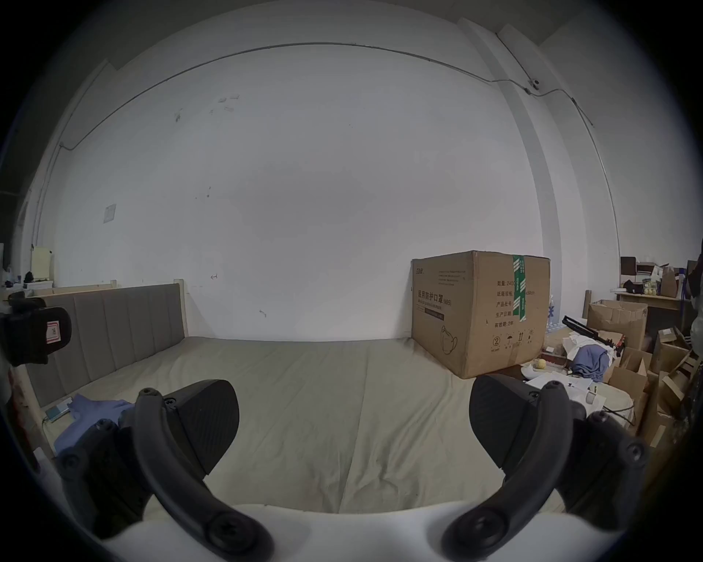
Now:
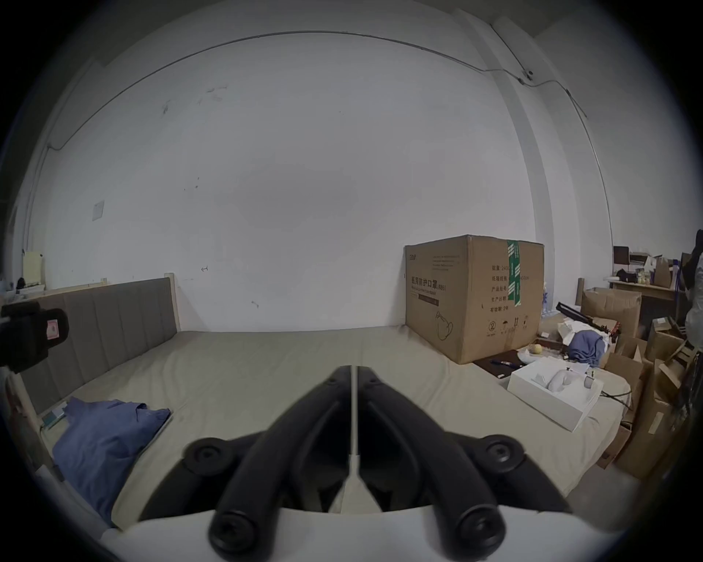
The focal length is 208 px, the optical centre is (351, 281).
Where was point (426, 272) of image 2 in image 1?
[432, 286]
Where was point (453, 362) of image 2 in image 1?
[457, 376]
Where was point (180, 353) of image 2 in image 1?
[187, 358]
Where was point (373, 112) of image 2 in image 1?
[382, 125]
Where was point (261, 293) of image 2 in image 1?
[270, 302]
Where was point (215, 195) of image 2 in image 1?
[226, 205]
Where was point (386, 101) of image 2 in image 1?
[395, 114]
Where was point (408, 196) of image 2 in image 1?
[416, 210]
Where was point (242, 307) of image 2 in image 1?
[250, 316]
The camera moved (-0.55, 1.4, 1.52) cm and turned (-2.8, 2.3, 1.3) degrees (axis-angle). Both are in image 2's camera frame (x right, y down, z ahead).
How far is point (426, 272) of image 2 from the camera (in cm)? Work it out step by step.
Match in image 1: (432, 286)
Lens distortion: small
With the camera's turn undone = (432, 286) rotated by (2.8, -2.3, -1.3) degrees = (423, 274)
Shift in x = 423 − 426 = -3 px, too small to triangulate
Depth ≈ 99.8 cm
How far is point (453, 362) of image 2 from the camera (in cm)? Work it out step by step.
Match in image 1: (457, 376)
Lens distortion: too large to triangulate
Depth ≈ 71.8 cm
